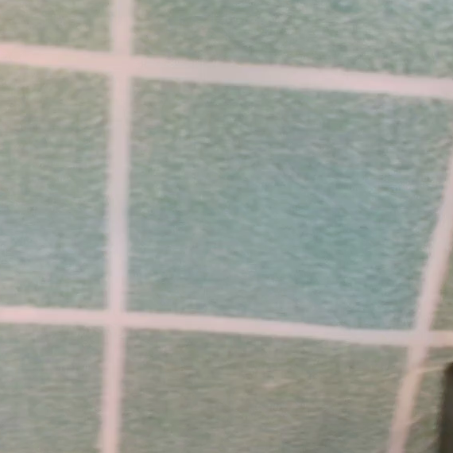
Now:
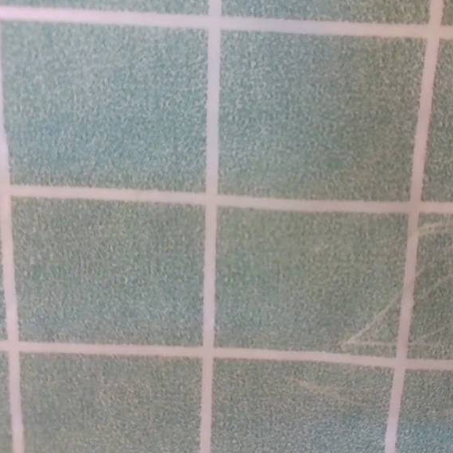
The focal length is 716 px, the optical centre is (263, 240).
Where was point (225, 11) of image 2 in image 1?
[139, 48]
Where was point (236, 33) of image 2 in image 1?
[157, 84]
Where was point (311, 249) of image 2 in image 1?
[269, 388]
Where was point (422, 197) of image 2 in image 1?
[436, 325]
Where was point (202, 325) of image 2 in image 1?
out of view
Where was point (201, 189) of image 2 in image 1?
[104, 306]
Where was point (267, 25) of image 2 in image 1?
[209, 71]
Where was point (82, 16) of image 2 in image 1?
out of view
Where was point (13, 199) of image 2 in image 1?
out of view
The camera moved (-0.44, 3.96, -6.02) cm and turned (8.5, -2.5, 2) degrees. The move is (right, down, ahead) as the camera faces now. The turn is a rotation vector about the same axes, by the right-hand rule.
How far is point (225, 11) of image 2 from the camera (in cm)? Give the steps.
Match in image 1: (139, 48)
Lens distortion: small
Without the rotation = (139, 48) rotated by (-8.5, 2.5, -2) degrees = (169, 163)
Parallax in y = 163 - 11 = 152 px
Pixels from centre = 163 - 240 = -77 px
Depth = (focal length * move down - pixels from centre * move ahead) / parallax = (716 * 3.96 - (-77) * (-6.02)) / 152 = (2835.36 - 463.54) / 152 = 2371.82 / 152 = 15.6 cm
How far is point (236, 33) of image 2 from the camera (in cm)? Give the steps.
Match in image 1: (157, 84)
Lens distortion: small
Without the rotation = (157, 84) rotated by (-8.5, 2.5, -2) degrees = (187, 196)
Parallax in y = 196 - 33 = 163 px
Pixels from centre = 196 - 240 = -44 px
Depth = (focal length * move down - pixels from centre * move ahead) / parallax = (716 * 3.96 - (-44) * (-6.02)) / 163 = (2835.36 - 264.88) / 163 = 2570.48 / 163 = 15.8 cm
